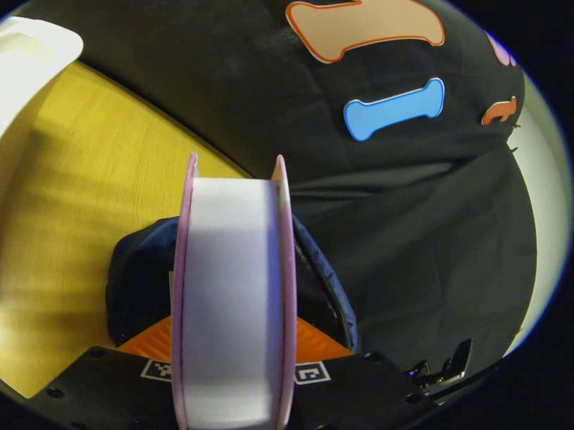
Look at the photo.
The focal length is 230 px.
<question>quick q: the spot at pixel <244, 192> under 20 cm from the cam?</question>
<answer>yes</answer>
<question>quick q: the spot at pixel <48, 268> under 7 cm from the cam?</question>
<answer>no</answer>
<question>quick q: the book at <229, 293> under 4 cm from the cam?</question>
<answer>no</answer>
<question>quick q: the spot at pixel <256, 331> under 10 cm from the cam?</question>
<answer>yes</answer>
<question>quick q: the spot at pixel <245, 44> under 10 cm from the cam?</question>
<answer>no</answer>
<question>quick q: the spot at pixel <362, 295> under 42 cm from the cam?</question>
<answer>no</answer>
